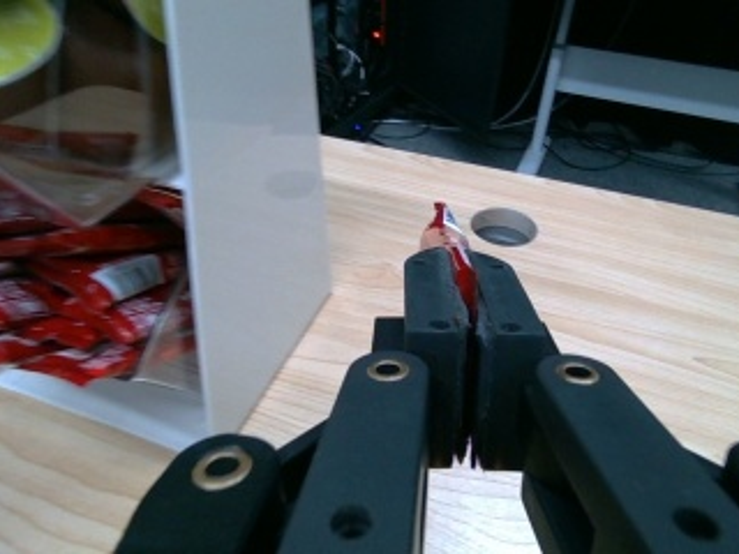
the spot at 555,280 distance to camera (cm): 32.3
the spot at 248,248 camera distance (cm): 21.6
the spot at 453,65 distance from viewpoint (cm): 153.6
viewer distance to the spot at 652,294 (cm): 31.0
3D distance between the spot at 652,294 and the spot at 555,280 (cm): 6.2
